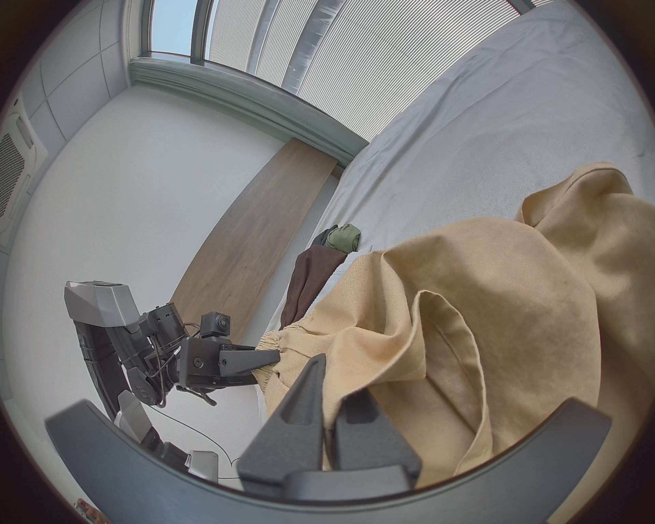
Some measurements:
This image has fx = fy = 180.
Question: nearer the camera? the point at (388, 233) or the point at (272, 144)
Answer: the point at (388, 233)

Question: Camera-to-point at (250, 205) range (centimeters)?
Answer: 91.0 centimeters

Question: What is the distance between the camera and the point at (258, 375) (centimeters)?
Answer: 14.9 centimeters

